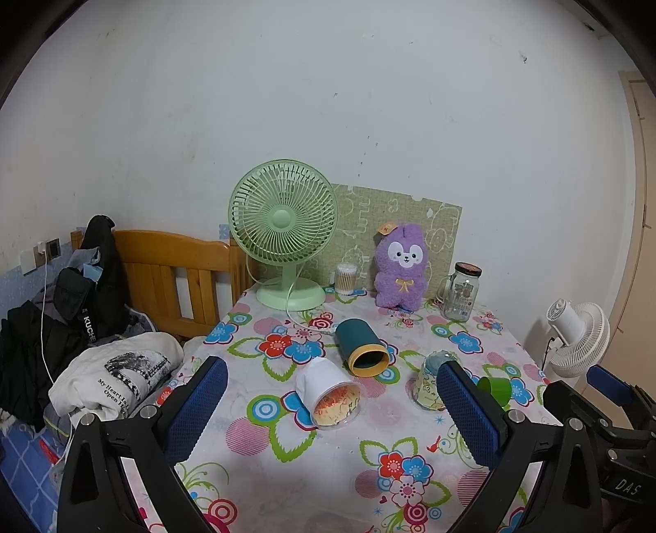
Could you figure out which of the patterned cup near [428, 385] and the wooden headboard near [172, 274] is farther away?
The wooden headboard
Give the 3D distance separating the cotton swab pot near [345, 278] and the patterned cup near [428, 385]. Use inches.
Approx. 15.9 inches
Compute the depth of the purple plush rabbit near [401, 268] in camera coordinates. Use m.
Approx. 0.599 meters
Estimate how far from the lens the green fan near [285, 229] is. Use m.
Approx. 0.460 meters
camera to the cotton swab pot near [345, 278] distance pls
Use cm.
Approx. 67.1 centimeters
